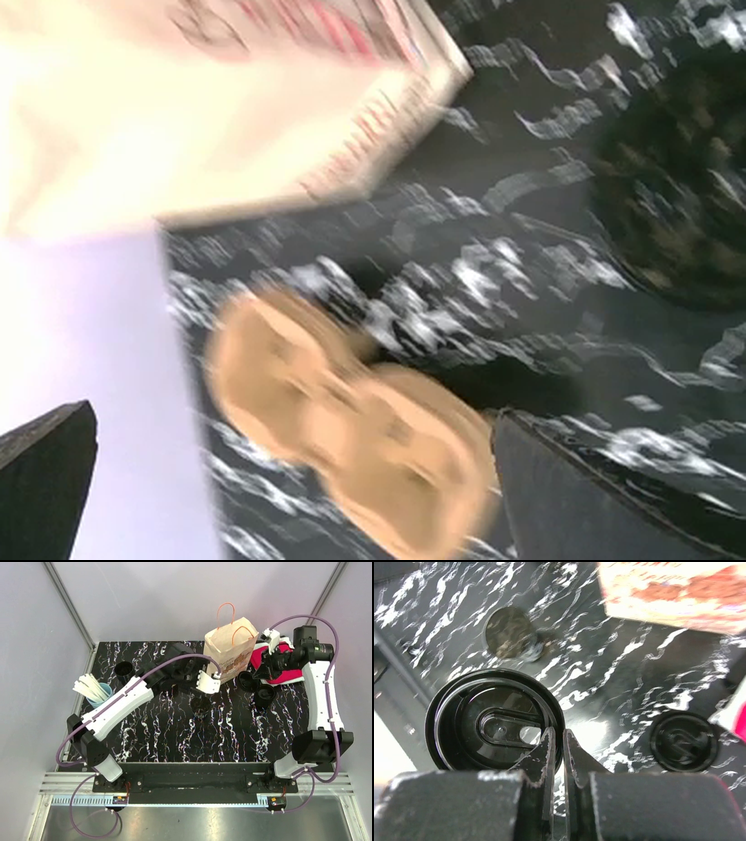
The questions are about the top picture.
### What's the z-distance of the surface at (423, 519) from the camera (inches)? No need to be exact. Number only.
17

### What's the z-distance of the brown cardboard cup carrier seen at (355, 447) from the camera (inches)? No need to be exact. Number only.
17

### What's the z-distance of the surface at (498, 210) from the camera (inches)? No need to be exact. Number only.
16

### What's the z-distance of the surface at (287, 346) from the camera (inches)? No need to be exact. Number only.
20

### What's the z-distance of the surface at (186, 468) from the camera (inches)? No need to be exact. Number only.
25

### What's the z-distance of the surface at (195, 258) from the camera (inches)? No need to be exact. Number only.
24

